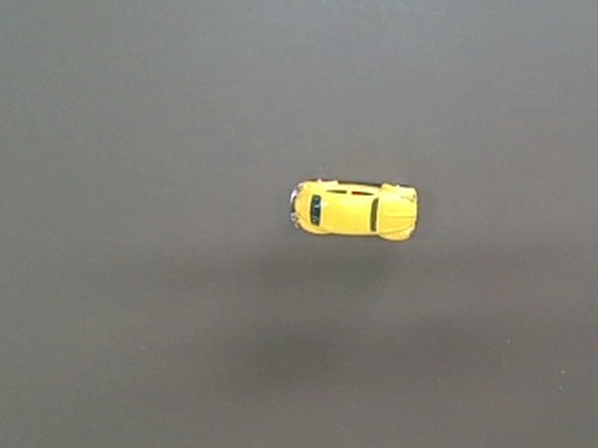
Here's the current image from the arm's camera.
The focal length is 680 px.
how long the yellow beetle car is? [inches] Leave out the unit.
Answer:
4.3
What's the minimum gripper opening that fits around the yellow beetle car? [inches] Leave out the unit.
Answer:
1.8
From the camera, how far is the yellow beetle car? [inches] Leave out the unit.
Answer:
22.4
